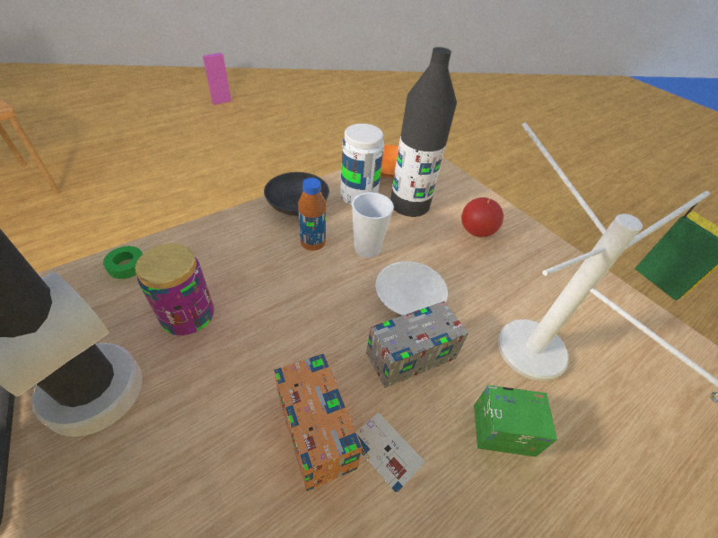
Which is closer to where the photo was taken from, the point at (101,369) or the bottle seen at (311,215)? the point at (101,369)
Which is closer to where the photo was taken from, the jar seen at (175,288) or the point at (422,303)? the jar seen at (175,288)
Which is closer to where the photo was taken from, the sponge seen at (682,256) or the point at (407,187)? the sponge seen at (682,256)
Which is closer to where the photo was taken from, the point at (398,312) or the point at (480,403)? the point at (480,403)
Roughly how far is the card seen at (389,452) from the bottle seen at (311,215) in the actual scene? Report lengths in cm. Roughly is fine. about 39 centimeters
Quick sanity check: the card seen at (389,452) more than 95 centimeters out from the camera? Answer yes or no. no
